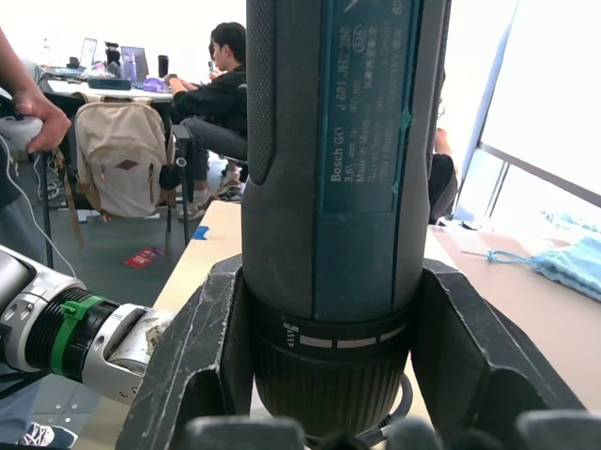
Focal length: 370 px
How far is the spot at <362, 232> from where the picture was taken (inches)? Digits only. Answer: 2.5
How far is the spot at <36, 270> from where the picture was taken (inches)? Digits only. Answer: 9.9
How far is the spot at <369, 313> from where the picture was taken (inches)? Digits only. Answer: 2.7
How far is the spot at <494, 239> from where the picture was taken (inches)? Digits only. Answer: 26.4
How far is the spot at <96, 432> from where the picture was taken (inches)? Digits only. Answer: 10.0
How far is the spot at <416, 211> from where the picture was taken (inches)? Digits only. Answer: 2.6
